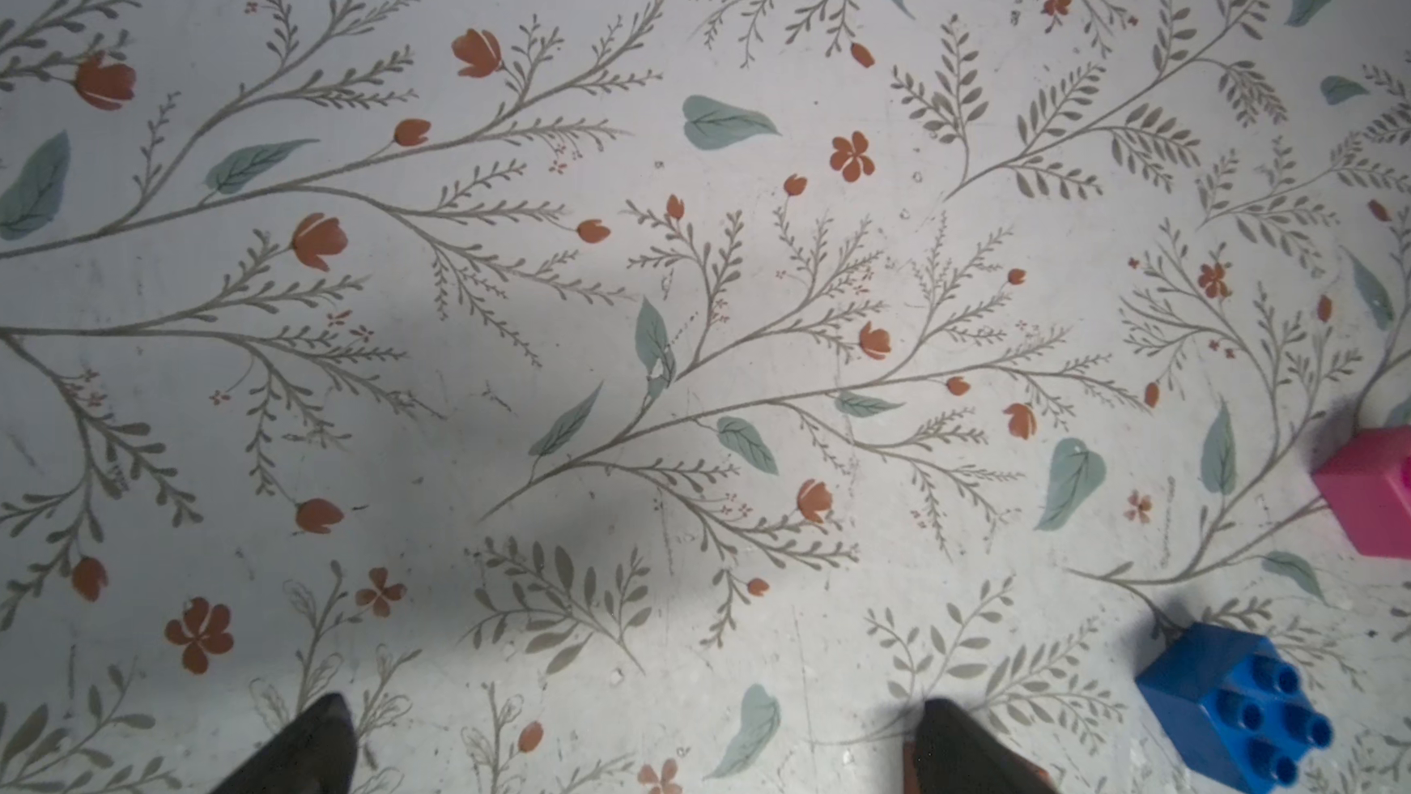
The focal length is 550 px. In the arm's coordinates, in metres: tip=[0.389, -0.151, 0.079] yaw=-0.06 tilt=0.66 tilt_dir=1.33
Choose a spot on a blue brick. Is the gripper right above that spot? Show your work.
Blue brick: at (1220, 686)
Going straight down, the gripper lands at: (622, 646)
Offset right in the picture: about 0.174 m
Offset up in the picture: about -0.013 m
Picture right, in the arm's axes = (cos(yaw), sin(yaw)) = (cos(-0.06), sin(-0.06)) = (0.998, -0.060)
Picture up, in the arm's axes = (-sin(yaw), cos(yaw)) = (0.060, 0.998)
Move = offset right * picture right + offset up * picture up = 0.174 * (0.998, -0.060) + (-0.013) * (0.060, 0.998) = (0.173, -0.023) m
New position = tip + move = (0.389, -0.151) + (0.173, -0.023) = (0.562, -0.174) m
Distance to move = sqrt(0.173^2 + (-0.023)^2) = 0.175 m
Lined up (within 0.02 m)? 0.175 >= 0.02, so no
